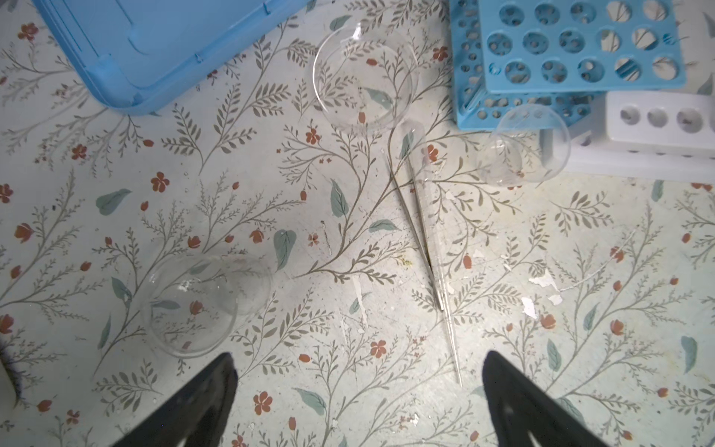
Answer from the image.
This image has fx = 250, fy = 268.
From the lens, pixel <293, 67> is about 23.3 centimetres away.
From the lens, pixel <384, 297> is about 21.5 centimetres away.
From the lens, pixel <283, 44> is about 23.5 centimetres away.
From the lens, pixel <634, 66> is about 16.7 centimetres away.
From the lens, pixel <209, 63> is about 22.7 centimetres away.
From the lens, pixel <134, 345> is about 21.4 centimetres away.
